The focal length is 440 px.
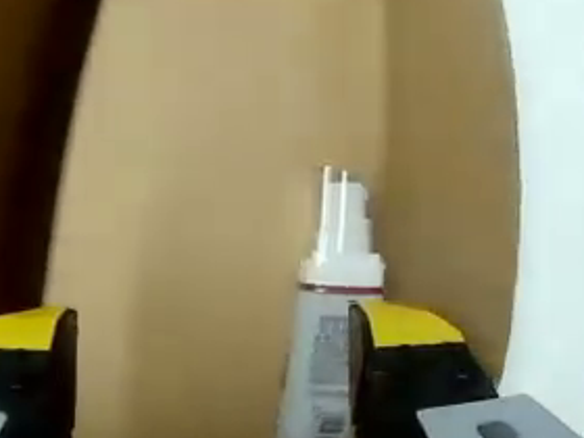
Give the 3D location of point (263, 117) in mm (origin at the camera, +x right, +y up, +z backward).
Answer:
(-11, 40, -172)

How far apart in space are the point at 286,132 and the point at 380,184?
4.3 cm

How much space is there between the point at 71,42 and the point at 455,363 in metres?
0.181

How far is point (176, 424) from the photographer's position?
161mm

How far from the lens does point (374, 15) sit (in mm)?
180

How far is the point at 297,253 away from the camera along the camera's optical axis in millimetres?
171

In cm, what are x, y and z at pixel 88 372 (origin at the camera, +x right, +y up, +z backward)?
(-7.7, -6.6, -15.7)

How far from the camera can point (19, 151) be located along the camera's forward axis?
0.484ft

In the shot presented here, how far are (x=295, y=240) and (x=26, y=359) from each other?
11.0 centimetres

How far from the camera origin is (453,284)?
10.9cm

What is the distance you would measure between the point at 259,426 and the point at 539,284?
138 mm

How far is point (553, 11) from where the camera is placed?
198mm

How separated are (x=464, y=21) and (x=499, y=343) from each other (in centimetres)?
7.9

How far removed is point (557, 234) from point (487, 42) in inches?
5.50

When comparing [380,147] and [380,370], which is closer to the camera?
[380,370]

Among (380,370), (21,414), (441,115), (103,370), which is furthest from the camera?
(103,370)

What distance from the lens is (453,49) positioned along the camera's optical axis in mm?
111

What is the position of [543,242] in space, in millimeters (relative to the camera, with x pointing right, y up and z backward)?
(121, -18, -188)

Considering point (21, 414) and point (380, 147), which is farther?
point (380, 147)

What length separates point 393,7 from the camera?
165mm

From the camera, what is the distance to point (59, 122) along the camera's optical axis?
0.520 feet

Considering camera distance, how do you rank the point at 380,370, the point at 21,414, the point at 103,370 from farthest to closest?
the point at 103,370
the point at 380,370
the point at 21,414
